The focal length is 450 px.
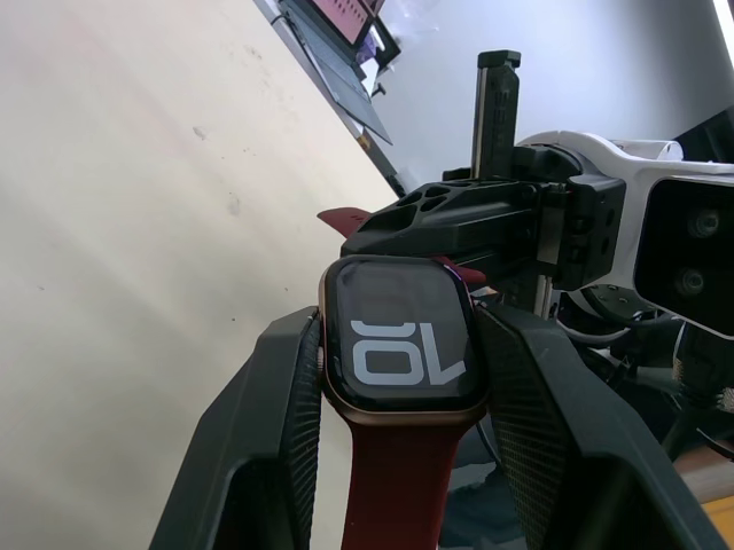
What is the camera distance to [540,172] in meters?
0.16

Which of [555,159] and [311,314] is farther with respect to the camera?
[555,159]

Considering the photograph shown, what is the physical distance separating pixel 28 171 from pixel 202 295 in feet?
0.25

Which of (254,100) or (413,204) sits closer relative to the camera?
(413,204)

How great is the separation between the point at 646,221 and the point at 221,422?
142 millimetres

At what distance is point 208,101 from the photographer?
1.004 ft

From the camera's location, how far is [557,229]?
14.3cm

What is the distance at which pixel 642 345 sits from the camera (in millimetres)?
298

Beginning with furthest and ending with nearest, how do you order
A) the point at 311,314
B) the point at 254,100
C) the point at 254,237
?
the point at 254,100
the point at 254,237
the point at 311,314

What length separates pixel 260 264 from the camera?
254 millimetres

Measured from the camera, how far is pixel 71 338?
138 millimetres

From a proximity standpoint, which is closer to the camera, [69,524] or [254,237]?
[69,524]

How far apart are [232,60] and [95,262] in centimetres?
29.6

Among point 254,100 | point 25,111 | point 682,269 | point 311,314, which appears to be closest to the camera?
point 311,314

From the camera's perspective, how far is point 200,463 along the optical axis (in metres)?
0.06

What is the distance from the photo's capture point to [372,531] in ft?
0.31

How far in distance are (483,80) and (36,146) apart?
16.3cm

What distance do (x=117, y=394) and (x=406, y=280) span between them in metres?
0.10

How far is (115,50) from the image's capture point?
0.24 meters

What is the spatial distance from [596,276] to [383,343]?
0.10 m

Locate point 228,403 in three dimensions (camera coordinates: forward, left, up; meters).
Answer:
(0.067, 0.019, -0.019)

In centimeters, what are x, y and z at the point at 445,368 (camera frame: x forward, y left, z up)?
(9.1, -1.7, -1.8)

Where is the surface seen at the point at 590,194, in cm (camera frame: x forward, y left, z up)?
(13.4, -6.9, 2.5)
